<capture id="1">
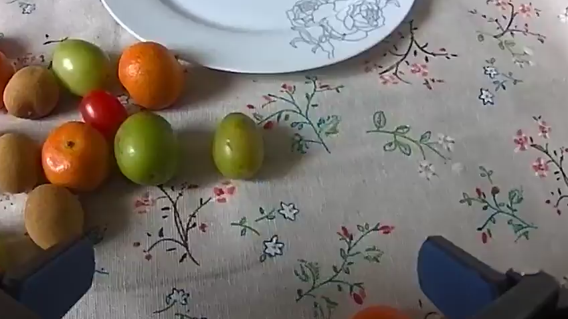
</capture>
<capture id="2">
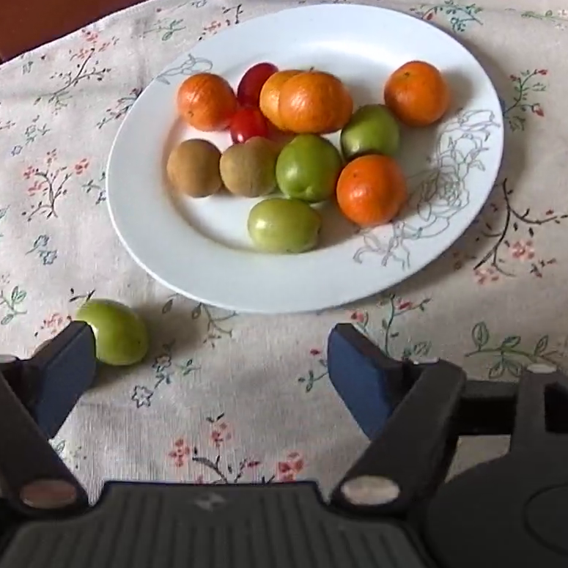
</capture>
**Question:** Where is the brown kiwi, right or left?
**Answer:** Left

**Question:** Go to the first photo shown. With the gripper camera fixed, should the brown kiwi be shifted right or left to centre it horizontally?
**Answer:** Right

